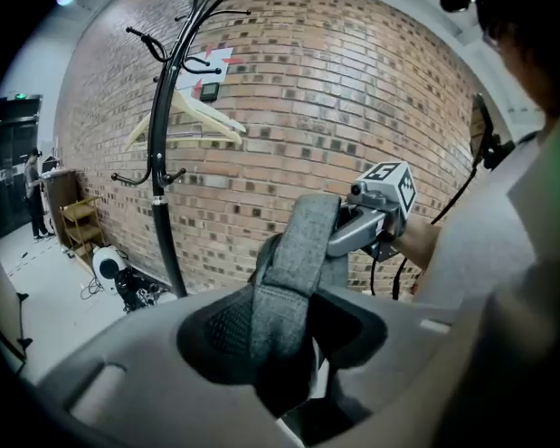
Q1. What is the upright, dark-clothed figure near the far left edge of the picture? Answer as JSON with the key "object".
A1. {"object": "person"}

Q2. Please estimate how far the black coat rack at 161,171 lies from pixel 231,97. Measure in meters. Return JSON.
A2. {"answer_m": 0.464}

Q3. the black coat rack at 161,171 vs pixel 248,177, which is further away
Return JSON.
A3. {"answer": "pixel 248,177"}

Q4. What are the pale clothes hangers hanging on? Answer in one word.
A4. Rack

Q5. Checking: how far is pixel 248,177 from pixel 250,97? Measure in meters. Return JSON.
A5. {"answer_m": 0.364}

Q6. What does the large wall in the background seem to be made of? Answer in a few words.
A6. Reddish-brown bricks

